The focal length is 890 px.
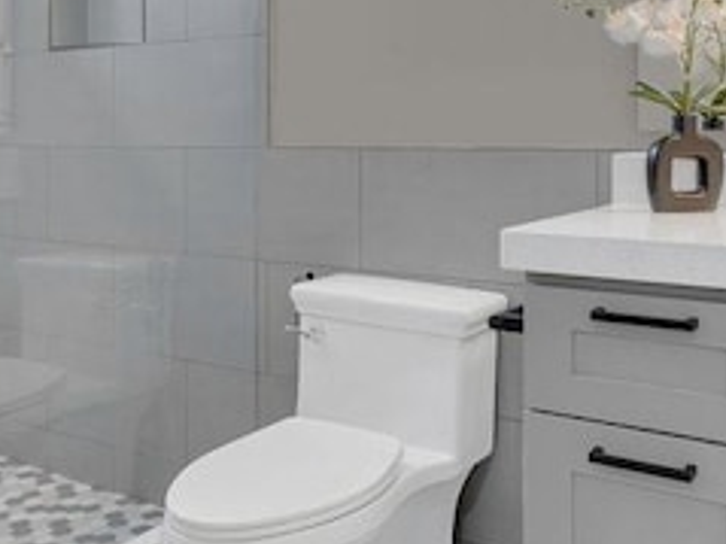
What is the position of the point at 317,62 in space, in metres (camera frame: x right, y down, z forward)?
(-0.11, -0.54, 2.22)

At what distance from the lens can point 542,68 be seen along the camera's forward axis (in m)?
1.87

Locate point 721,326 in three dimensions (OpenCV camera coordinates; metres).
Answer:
(0.47, 0.07, 1.17)

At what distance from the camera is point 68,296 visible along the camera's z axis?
2.39 metres

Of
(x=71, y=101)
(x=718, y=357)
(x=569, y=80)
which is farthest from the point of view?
(x=71, y=101)

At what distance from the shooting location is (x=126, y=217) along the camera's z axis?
242 centimetres

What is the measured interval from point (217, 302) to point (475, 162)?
2.83ft

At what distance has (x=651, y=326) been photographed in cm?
121

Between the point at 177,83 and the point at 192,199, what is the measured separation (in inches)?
12.3

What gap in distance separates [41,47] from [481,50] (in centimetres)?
115

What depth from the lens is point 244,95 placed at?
7.67 ft

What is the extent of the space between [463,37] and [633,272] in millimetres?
934

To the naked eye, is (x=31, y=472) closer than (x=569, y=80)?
No

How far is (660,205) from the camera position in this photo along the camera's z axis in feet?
5.13

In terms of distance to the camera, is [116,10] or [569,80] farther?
[116,10]

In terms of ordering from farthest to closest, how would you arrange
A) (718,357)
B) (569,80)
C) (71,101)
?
1. (71,101)
2. (569,80)
3. (718,357)

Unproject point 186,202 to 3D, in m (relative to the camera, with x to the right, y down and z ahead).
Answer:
(-0.47, -0.20, 2.42)

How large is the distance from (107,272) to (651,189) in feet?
4.81

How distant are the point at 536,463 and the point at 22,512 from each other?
145cm

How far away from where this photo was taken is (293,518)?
1513 mm

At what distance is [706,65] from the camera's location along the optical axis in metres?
1.66

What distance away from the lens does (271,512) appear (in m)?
1.52
